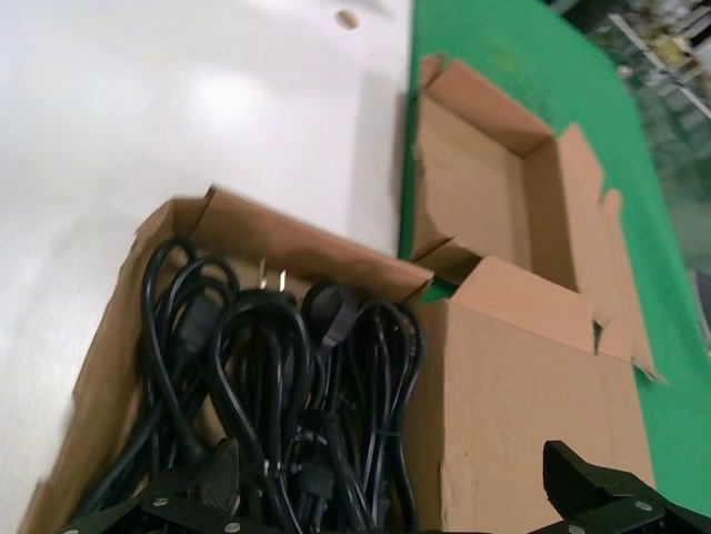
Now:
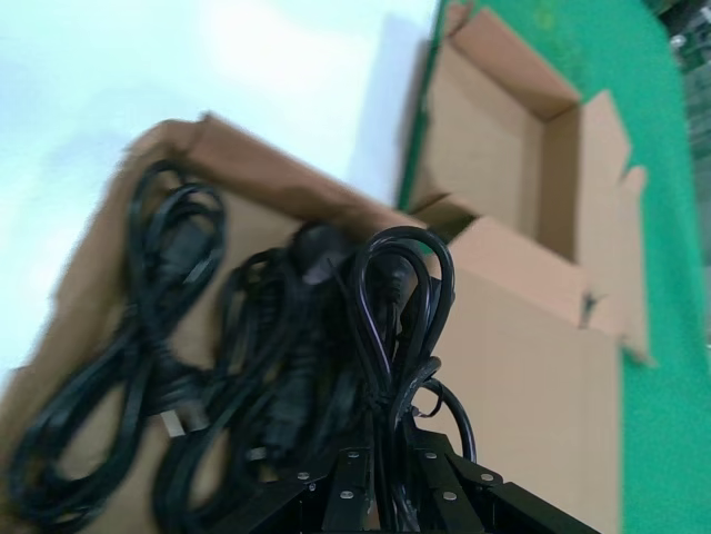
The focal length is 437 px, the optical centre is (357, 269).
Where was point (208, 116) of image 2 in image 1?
[212, 188]
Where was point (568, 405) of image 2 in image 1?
[596, 437]
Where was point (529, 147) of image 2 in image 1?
[512, 182]
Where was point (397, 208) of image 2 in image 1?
[398, 257]
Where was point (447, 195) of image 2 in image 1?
[448, 240]
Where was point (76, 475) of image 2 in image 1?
out of view
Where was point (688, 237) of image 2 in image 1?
[669, 250]
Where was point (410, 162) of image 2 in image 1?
[405, 211]
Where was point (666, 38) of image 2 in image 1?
[612, 67]
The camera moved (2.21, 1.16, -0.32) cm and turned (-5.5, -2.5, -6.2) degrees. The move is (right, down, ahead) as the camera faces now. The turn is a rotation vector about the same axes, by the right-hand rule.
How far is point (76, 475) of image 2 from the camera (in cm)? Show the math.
In image 1: out of view, so can't triangulate
Estimated depth ≈ 22.6 cm
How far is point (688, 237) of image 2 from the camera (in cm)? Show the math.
In image 1: (669, 250)
Lens distortion: small
Without the rotation = (669, 250) rotated by (5.5, 2.5, 6.2) degrees = (703, 243)
Parallax in x = 703 - 688 = 15 px
Pixels from centre = 703 - 357 = 346 px
Depth = (focal length · move right - pixels from centre · move ahead) / parallax = (437 · 2.21 - 346 · (-0.32)) / 15 = (965.77 - (-110.72)) / 15 = 1076.49 / 15 = 71.8 cm
